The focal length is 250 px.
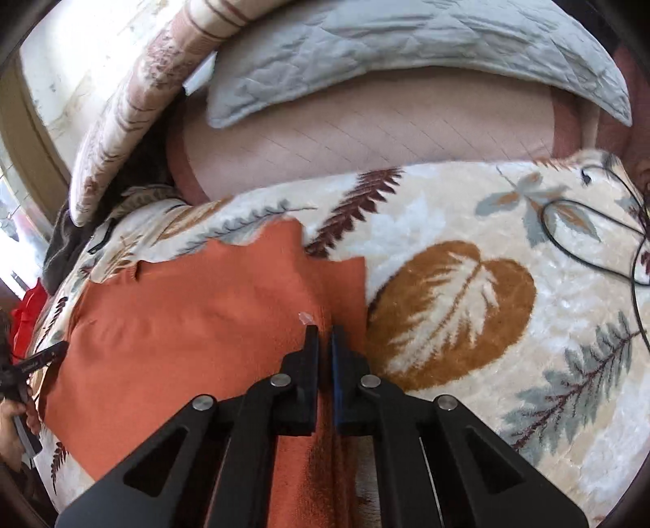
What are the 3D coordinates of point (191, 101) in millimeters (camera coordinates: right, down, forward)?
(-244, -309, 342)

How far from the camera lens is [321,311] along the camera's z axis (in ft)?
0.494

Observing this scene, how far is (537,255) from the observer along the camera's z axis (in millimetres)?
157

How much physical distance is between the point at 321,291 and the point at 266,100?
251 mm

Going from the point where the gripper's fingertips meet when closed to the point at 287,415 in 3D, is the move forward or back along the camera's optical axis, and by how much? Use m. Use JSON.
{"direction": "back", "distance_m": 0.063}

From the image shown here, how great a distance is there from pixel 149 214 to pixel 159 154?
0.131 meters

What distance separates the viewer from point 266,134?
0.330 metres

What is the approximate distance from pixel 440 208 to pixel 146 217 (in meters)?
0.516

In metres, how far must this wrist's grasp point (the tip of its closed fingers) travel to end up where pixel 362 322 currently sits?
0.041

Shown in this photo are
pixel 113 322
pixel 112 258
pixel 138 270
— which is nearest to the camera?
pixel 113 322

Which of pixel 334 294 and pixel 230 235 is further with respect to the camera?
pixel 230 235

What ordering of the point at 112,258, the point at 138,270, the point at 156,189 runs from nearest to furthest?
the point at 138,270 → the point at 112,258 → the point at 156,189

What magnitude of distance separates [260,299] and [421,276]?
12.6 cm

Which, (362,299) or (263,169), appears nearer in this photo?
(362,299)

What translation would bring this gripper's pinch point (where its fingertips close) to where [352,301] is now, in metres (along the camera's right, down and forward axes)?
(0.019, -0.014, 0.038)

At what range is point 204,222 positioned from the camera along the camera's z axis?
0.344 m

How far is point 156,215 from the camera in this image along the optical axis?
413 mm

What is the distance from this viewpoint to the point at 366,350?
0.162 m

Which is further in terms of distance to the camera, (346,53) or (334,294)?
(346,53)

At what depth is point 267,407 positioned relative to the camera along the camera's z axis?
2.51 inches

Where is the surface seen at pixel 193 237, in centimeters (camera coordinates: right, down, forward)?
(-18.3, -4.2, 32.0)

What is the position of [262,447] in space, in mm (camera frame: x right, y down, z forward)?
(-15, 45, 49)

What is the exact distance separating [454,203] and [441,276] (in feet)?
0.324

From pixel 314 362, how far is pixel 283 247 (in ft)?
0.432

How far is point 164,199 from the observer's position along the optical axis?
44.0 cm

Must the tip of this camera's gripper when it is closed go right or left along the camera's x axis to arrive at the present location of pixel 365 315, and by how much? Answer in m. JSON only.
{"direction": "right", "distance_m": 0.030}

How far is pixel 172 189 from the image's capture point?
453 mm
